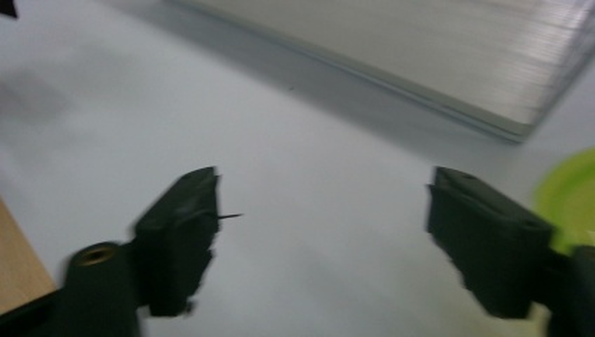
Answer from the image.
Operator: Is it the case that the spot at pixel <14, 127> is closer to the camera than the spot at pixel <501, 94>?
Robot: no
Operator: The spot at pixel <362, 118> closer than the spot at pixel <298, 288>?
Robot: no
Operator: From the camera's point of view, is the spot at pixel <540, 226> or the spot at pixel <490, 38> farther away?
Robot: spot at pixel <490, 38>
Operator: Where along the depth axis is the spot at pixel <171, 236>, counting from the camera in millimeters?
Robot: 64
